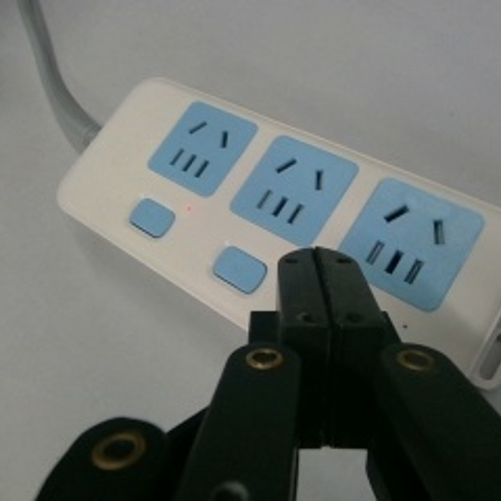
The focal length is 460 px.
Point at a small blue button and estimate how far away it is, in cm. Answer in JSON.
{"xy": [239, 268], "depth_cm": 14.9}
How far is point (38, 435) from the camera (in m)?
0.179
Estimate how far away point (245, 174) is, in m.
0.161
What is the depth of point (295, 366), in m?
0.066
